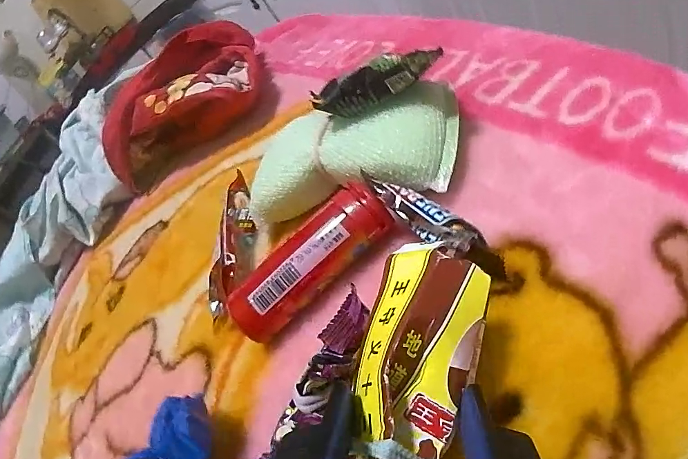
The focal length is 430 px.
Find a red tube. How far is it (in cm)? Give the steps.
Pixel: (354, 218)
Edges: (238, 325), (376, 198)
Size in the image = √((376 - 238)² + (325 - 198)²) = 188 px
Real size ≈ 8.9 cm
Distance = focal length · real size / size in the image = 430 · 8.9 / 188 = 20.4 cm
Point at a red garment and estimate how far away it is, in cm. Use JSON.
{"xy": [204, 77], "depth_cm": 32.9}
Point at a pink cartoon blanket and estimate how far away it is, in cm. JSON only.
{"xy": [657, 220], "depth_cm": 15.1}
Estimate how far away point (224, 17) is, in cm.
109.1
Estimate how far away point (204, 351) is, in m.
0.227
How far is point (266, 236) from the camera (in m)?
0.257
